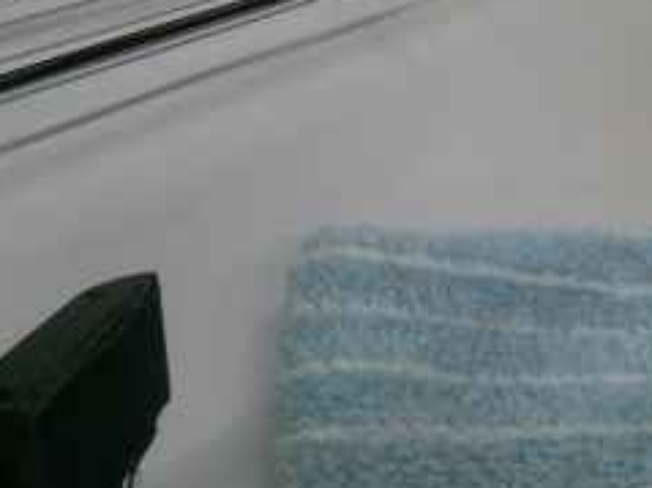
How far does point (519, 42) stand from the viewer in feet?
0.776

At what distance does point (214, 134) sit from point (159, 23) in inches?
2.43

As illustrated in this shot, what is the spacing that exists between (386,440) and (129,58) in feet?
0.511

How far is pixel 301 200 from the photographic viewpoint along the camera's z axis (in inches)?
7.09

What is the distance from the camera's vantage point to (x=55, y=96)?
0.197 metres

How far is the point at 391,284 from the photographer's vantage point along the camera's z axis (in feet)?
0.538

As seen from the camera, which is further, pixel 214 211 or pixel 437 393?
pixel 214 211

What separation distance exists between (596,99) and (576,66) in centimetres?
1.9

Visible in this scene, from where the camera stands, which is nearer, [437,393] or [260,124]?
[437,393]

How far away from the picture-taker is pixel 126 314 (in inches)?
3.12

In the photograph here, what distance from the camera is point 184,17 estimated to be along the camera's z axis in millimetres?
226

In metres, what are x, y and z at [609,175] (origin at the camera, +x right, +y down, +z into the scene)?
(0.096, -0.023, 0.197)

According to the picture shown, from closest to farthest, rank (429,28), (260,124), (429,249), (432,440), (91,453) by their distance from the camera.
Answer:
(91,453) → (432,440) → (429,249) → (260,124) → (429,28)

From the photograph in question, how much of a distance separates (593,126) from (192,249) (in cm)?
14.7

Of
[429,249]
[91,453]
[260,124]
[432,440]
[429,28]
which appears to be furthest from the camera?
[429,28]

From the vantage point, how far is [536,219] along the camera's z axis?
0.182 m

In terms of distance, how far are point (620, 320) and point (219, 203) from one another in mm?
118

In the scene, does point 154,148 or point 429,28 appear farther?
point 429,28

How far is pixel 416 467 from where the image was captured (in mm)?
135

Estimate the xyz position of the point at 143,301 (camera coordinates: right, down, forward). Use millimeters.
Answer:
(-26, 8, 84)

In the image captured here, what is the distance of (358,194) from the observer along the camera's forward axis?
0.183 m

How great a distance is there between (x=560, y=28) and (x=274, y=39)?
12.0cm

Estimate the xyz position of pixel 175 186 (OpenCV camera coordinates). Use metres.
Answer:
(-0.044, -0.017, 0.179)
